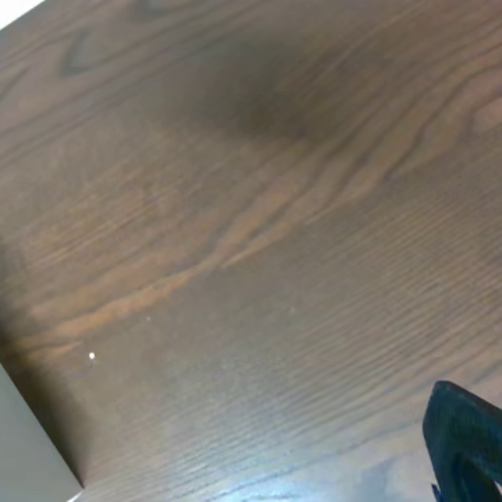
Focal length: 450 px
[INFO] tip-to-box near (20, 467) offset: 0.137m left, 0.219m down and 0.166m forward
